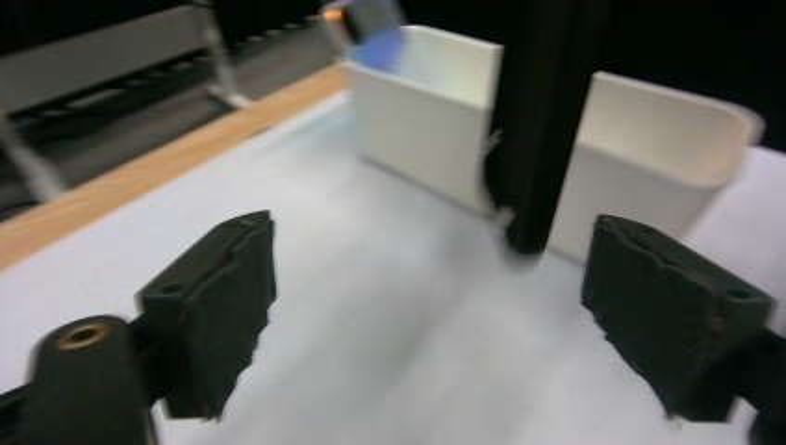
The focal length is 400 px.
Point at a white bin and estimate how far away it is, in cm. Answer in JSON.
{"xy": [423, 95], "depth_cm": 28.2}
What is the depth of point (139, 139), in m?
1.582
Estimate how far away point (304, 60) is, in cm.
205.0
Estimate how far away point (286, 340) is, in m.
0.251
